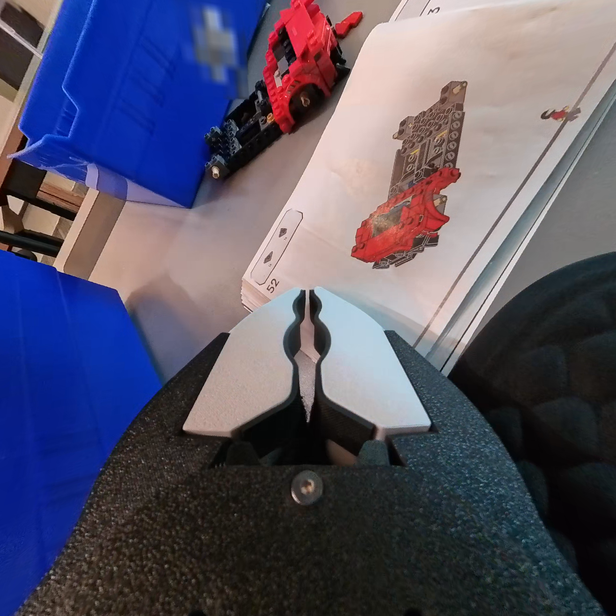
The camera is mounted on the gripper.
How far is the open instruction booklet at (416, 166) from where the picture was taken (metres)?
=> 0.130
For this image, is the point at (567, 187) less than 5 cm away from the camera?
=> no
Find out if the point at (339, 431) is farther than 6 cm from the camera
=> yes
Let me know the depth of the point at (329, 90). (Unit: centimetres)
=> 17.6
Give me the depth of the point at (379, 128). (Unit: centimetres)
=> 14.7
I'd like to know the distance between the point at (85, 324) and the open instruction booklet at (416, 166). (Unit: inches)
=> 9.8
